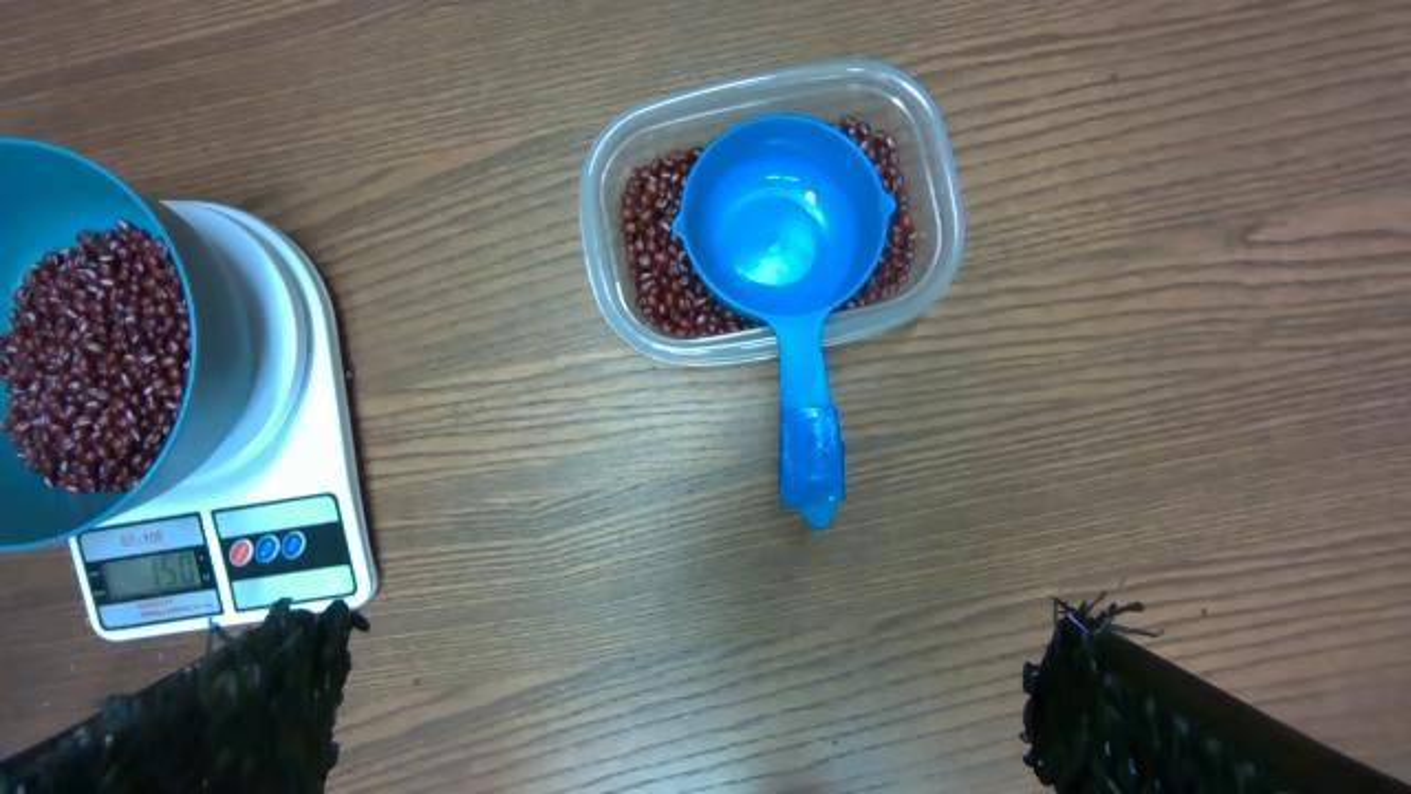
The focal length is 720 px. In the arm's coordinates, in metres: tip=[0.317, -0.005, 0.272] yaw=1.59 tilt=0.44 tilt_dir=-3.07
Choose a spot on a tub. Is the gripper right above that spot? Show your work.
Tub: pixel (927, 133)
Going straight down, the gripper lands at: (715, 468)
Offset right in the image ≈ 0.089 m
Offset up in the image ≈ 0.148 m
Image right, in the arm's axes = (cos(yaw), sin(yaw)) = (cos(1.59), sin(1.59)) = (-0.019, 1.000)
Image up, in the arm's axes = (-sin(yaw), cos(yaw)) = (-1.000, -0.019)
Move = offset right × image right + offset up × image up = 0.089 × (-0.019, 1.000) + 0.148 × (-1.000, -0.019) = (-0.150, 0.086) m
New position = tip + move = (0.317, -0.005) + (-0.150, 0.086) = (0.167, 0.081) m
Length of the move = √((-0.150)² + 0.086²) = 0.173 m
Lined up (within 0.02 m)? 0.173 ≥ 0.02, so no
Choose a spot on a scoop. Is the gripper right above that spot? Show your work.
Scoop: pixel (785, 221)
Going straight down, the gripper lands at: (715, 468)
Offset right in the image ≈ 0.032 m
Offset up in the image ≈ 0.120 m
Image right, in the arm's axes = (cos(yaw), sin(yaw)) = (cos(1.59), sin(1.59)) = (-0.019, 1.000)
Image up, in the arm's axes = (-sin(yaw), cos(yaw)) = (-1.000, -0.019)
Move = offset right × image right + offset up × image up = 0.032 × (-0.019, 1.000) + 0.120 × (-1.000, -0.019) = (-0.121, 0.030) m
New position = tip + move = (0.317, -0.005) + (-0.121, 0.030) = (0.196, 0.025) m
Length of the move = √((-0.121)² + 0.030²) = 0.125 m
Lined up (within 0.02 m)? 0.125 ≥ 0.02, so no
